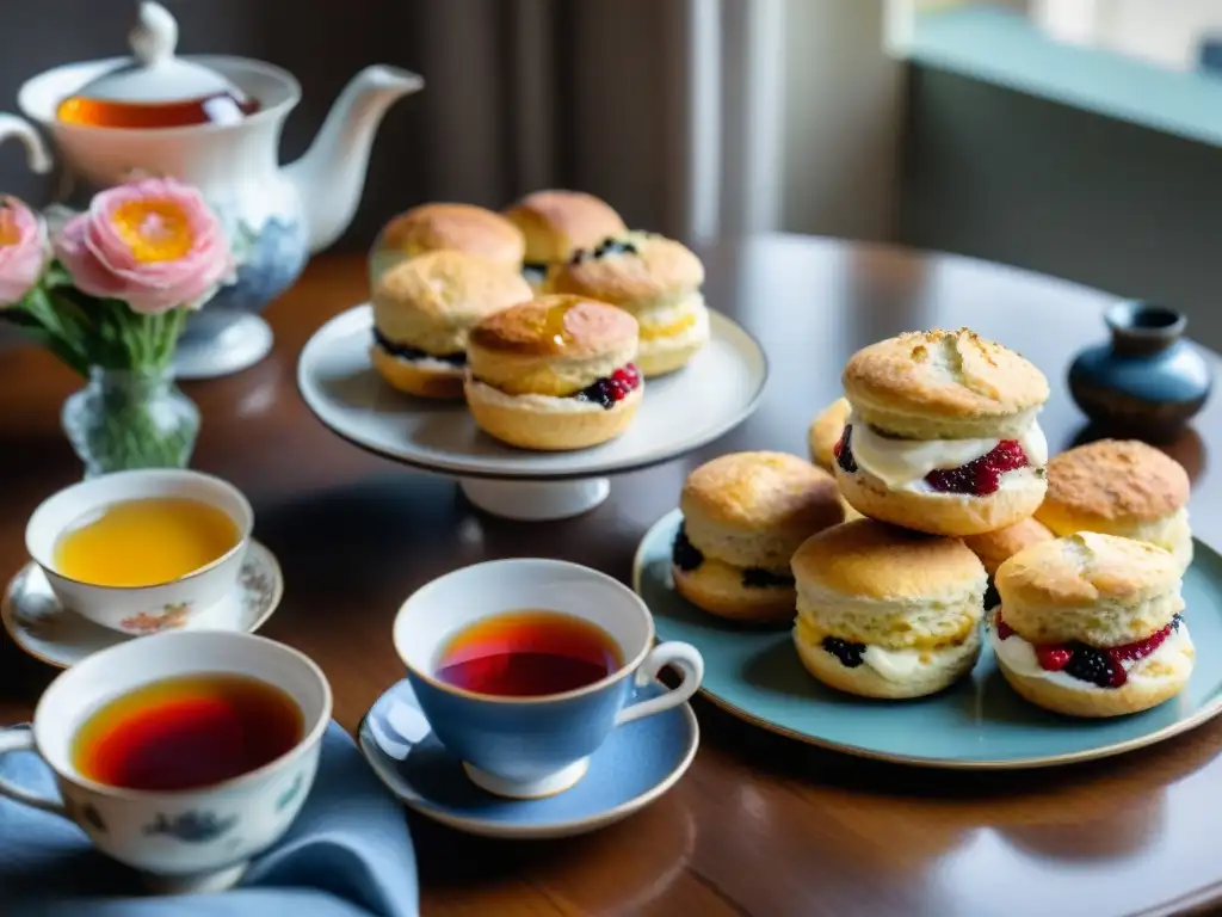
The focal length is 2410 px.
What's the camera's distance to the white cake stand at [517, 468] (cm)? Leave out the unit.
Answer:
109.9
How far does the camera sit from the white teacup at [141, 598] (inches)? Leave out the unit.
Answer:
40.1
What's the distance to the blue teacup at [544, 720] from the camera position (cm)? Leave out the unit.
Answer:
89.7
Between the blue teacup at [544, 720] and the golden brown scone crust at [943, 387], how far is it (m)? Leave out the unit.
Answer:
0.228
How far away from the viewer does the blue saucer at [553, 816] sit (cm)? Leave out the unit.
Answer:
92.2
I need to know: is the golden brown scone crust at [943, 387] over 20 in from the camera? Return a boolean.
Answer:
true
